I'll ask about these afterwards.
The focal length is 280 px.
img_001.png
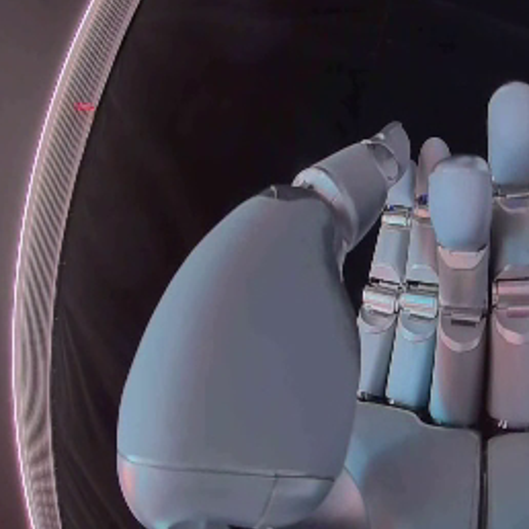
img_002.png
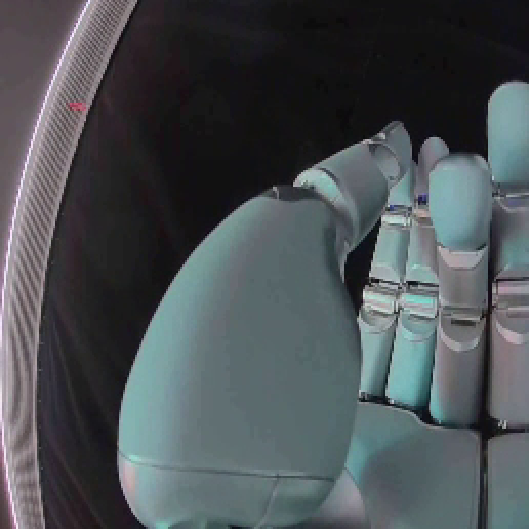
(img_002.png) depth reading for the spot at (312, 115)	0.59 m.
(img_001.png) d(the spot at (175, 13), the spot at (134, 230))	0.71 m.
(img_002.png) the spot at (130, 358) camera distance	0.85 m.
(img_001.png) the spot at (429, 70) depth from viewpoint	0.44 m.
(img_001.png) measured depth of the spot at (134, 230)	0.92 m.
